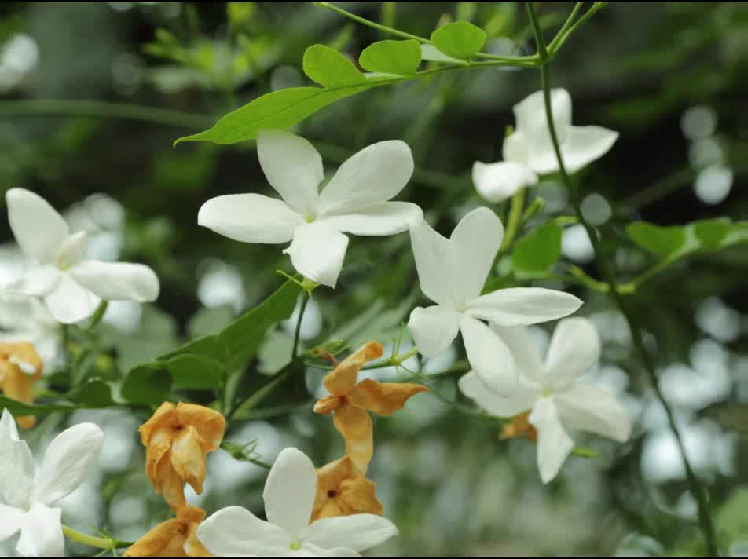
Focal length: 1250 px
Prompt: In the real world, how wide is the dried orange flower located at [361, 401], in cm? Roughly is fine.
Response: 2 centimetres, roughly.

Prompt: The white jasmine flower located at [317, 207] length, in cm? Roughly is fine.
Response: Maybe 4 centimetres.

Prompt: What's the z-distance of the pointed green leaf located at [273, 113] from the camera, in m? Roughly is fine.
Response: Depth: 0.21 metres.

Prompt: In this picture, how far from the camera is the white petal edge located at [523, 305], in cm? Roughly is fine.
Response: Around 21 centimetres.

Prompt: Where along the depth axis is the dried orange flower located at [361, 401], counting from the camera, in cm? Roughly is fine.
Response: 22 centimetres, roughly.

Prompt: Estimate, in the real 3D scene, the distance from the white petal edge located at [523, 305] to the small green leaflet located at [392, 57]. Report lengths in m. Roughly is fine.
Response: ~0.05 metres

